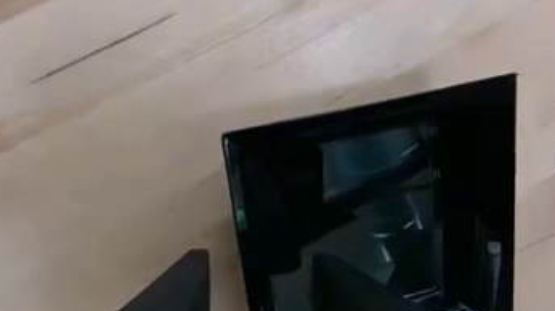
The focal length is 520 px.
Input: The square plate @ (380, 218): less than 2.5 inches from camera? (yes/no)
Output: no
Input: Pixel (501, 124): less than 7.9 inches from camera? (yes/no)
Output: yes
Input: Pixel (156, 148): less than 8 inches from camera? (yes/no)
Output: yes
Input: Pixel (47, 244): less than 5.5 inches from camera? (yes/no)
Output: yes
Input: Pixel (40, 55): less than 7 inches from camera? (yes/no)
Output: yes
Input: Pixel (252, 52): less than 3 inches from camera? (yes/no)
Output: no
